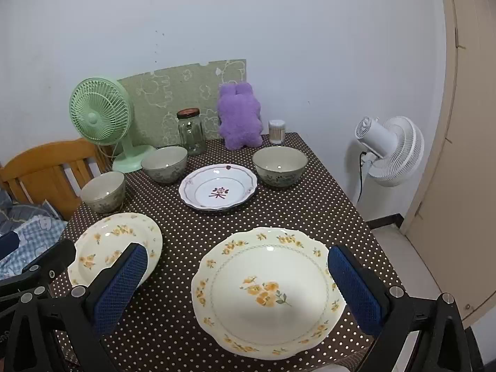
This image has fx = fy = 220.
Pushing the yellow-flower plate at pixel (265, 294) to the green fan moves it, in depth from the camera, farther
In this photo, the way the green fan must go, left or right, to reach the yellow-flower plate at pixel (265, 294) is right.
The purple plush toy sits, compared with the green fan, to the right in the photo.
The yellow-flower plate at pixel (265, 294) is the target; the vertical direction the purple plush toy needs to travel in the image is down.
The yellow-flower plate at pixel (265, 294) is the target; the vertical direction the green fan needs to travel in the image is down.
